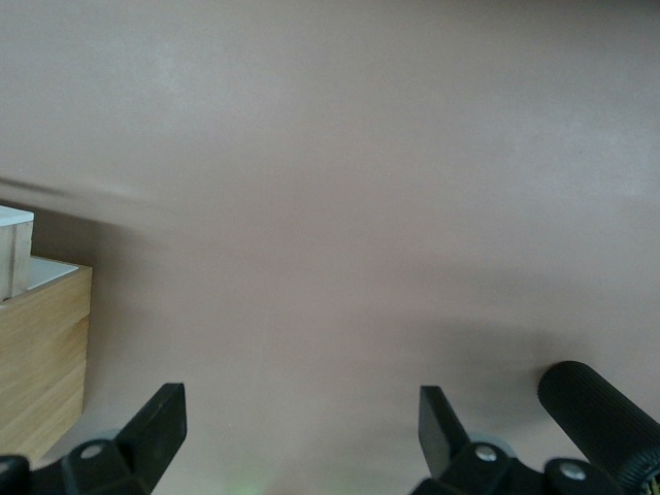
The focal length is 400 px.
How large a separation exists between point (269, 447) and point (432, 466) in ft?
1.960

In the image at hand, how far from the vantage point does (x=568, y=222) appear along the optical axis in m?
0.568

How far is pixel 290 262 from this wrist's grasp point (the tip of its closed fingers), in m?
0.422

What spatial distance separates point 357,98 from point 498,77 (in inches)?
7.41

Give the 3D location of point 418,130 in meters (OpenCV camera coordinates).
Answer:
(0.116, -0.160, 0.538)

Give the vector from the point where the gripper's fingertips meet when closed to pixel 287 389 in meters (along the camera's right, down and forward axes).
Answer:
(-0.061, 0.162, 0.465)

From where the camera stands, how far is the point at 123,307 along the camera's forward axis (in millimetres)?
598

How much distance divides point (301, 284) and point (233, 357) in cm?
16.1

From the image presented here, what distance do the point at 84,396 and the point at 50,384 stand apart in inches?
4.49

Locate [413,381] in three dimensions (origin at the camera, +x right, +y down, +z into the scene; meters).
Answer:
(0.126, 0.207, 0.625)

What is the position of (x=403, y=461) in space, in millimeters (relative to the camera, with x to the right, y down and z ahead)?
(118, 354, 660)

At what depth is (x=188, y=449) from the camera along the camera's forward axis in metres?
0.655

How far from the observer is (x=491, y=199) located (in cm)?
56.0

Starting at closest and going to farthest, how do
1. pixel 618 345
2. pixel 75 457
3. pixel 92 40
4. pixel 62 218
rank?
pixel 75 457, pixel 92 40, pixel 62 218, pixel 618 345

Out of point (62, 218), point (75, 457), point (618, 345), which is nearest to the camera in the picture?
point (75, 457)

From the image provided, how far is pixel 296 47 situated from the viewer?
0.515 metres

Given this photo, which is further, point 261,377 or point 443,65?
point 261,377

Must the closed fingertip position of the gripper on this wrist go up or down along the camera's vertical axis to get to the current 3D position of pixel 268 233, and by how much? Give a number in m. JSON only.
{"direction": "up", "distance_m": 0.082}

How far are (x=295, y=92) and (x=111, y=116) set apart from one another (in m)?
0.250

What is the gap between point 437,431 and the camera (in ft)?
0.394

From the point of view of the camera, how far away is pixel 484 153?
21.47 inches

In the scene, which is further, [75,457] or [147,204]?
[147,204]

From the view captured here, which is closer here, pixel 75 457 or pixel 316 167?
pixel 75 457

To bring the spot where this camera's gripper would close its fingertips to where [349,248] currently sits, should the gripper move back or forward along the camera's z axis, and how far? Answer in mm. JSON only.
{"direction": "forward", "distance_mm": 412}

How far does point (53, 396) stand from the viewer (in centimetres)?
54.6

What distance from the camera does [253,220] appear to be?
22.30 inches

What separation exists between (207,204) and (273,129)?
14.0cm
